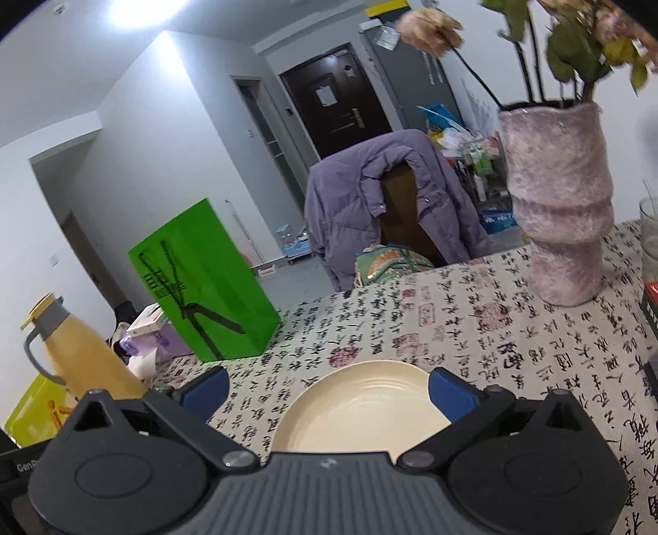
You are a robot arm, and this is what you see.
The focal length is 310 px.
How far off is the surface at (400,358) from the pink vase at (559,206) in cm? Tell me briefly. Around 26.1 centimetres.
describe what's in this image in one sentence A gripper with blue pads is over a cream plate on a table covered in a calligraphy print, with a green gift bag, a yellow jug and a pink vase of flowers around it and a purple jacket on a chair behind.
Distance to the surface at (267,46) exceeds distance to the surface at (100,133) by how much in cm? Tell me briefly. Something like 82.9 centimetres.
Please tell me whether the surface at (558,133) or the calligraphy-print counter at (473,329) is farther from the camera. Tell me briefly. My answer is the calligraphy-print counter at (473,329).
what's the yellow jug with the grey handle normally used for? holding and pouring drinks
